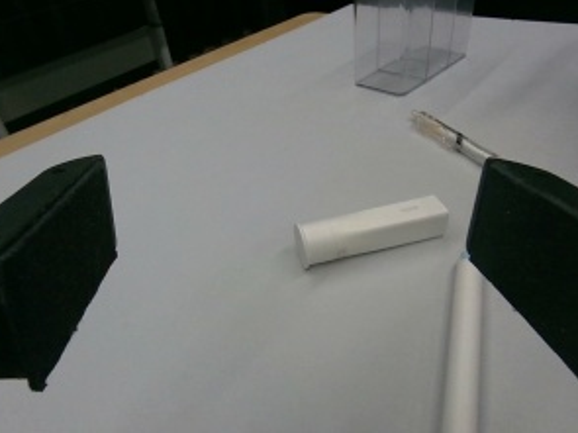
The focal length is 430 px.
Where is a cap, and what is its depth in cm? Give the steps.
Pixel: (373, 230)
Opposite edges: (299, 246), (446, 214)
Span in pixels = sqrt((446 - 299)^2 + (246 - 214)^2) = 150 px
Real span ≈ 8.9 cm
Distance from the camera = focal length * real span / span in pixels = 430 * 8.9 / 150 = 25.5 cm
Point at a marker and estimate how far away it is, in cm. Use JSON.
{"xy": [461, 353], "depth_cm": 18.8}
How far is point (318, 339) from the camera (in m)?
0.215
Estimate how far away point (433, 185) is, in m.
0.300
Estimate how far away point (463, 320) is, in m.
0.200
